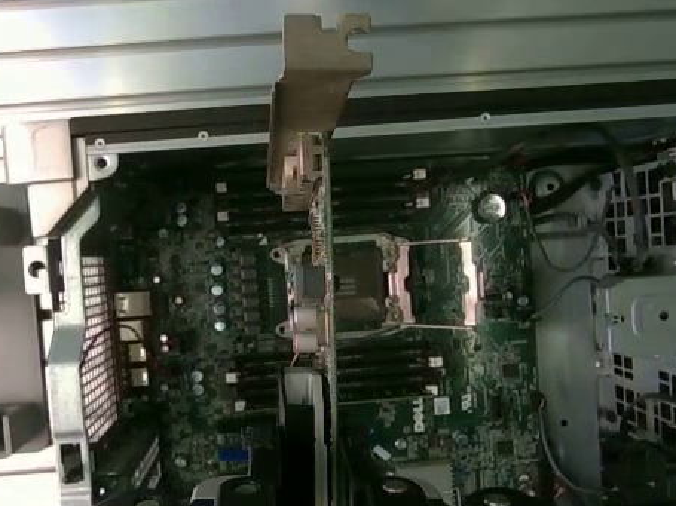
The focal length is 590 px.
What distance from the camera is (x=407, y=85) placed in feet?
1.52

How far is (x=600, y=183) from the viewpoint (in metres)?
0.47

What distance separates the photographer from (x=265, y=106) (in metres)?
0.28

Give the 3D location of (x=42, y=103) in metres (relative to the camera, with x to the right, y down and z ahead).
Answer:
(-0.226, -0.115, 0.431)

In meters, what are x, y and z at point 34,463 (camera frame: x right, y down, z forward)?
(-0.235, 0.164, 0.429)

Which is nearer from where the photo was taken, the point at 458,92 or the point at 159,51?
the point at 458,92

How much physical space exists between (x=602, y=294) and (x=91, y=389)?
318 mm

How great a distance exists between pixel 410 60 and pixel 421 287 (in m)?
0.18

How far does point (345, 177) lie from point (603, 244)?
20.6 centimetres

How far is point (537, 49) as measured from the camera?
475 millimetres

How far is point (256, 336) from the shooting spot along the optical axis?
428mm

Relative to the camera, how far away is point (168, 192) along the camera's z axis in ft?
1.38

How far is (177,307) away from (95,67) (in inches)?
7.69

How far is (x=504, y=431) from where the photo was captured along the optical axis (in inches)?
17.73

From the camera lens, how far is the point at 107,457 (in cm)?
33.3

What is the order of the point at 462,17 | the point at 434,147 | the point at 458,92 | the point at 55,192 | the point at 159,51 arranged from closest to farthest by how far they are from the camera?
the point at 55,192, the point at 458,92, the point at 434,147, the point at 159,51, the point at 462,17

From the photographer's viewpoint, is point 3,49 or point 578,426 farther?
point 578,426
